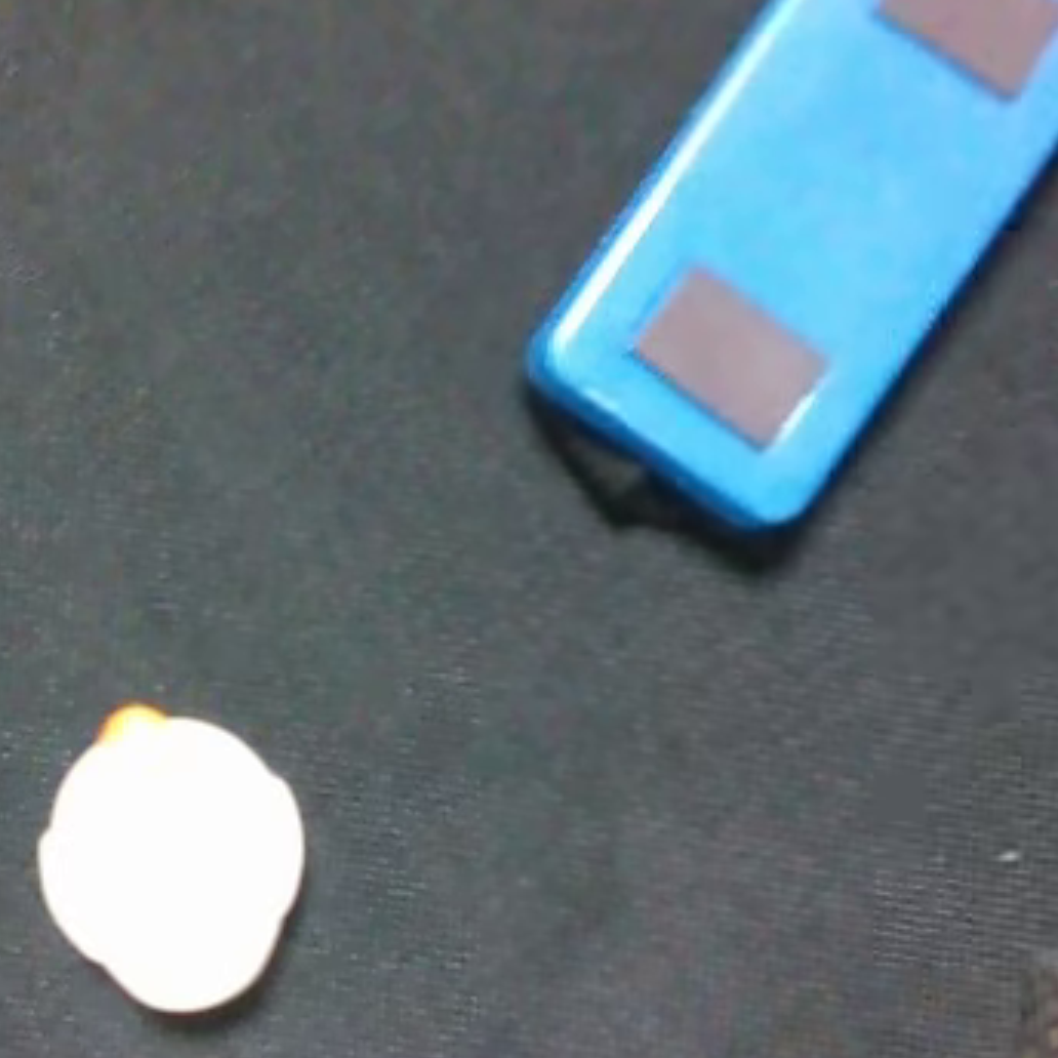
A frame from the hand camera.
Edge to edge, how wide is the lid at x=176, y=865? Approximately 4.6 cm
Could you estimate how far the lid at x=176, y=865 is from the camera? Approximately 32.7 cm
